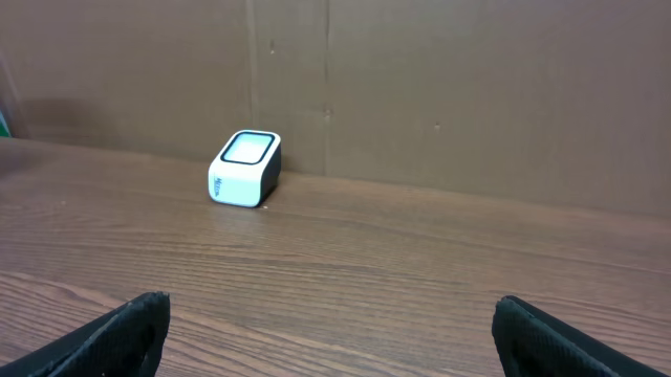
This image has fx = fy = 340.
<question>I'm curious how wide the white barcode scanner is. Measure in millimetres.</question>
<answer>That'd be about 109 mm.</answer>
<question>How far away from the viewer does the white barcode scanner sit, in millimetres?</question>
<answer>Roughly 522 mm.</answer>
